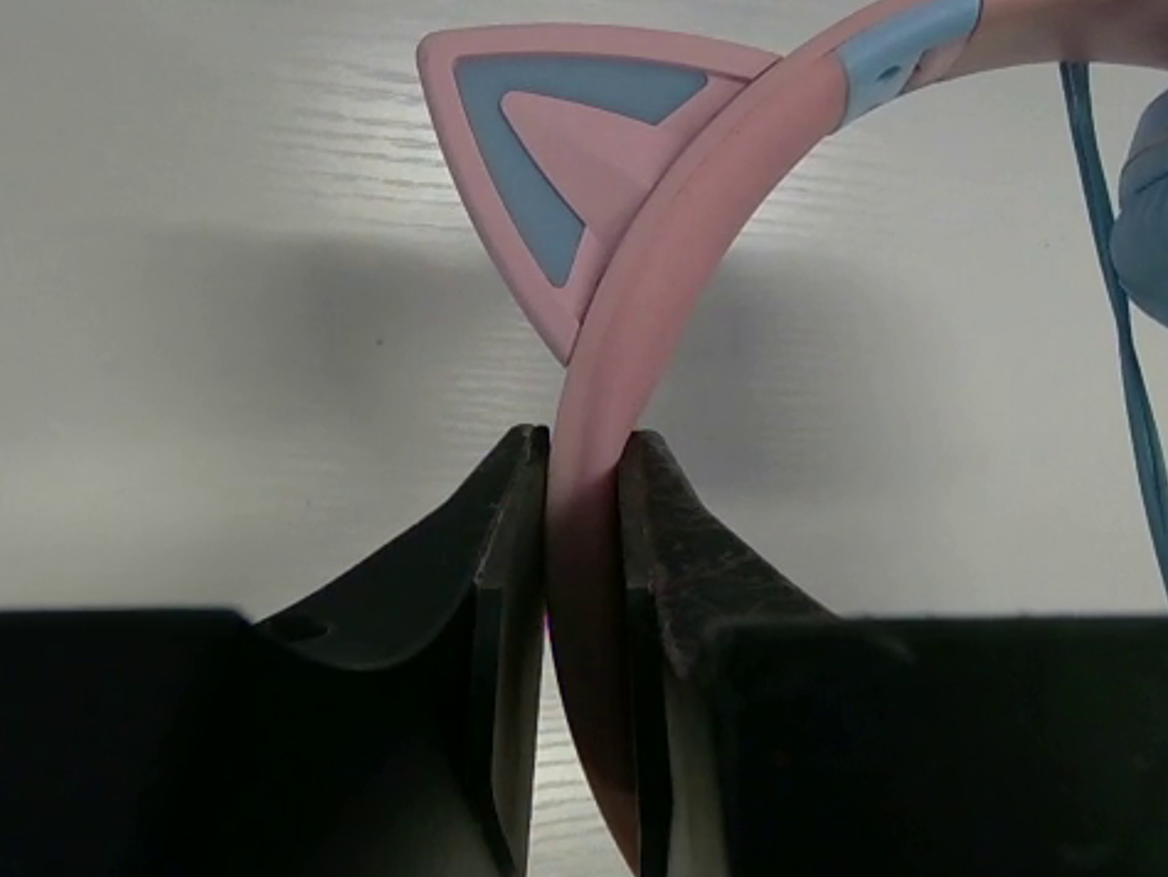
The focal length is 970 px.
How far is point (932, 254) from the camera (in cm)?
27.9
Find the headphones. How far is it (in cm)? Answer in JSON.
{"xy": [612, 153], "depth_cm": 13.3}
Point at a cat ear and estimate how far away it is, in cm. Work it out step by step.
Position in the image: (563, 119)
Endpoints: (425, 39), (647, 194)
Size in the image = √((647 - 425)² + (194 - 39)²) = 271 px
Actual size ≈ 4.0 cm
Distance = focal length × actual size / size in the image = 970 × 4.0 / 271 = 14.3 cm
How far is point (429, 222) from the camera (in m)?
0.23
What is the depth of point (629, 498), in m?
0.11
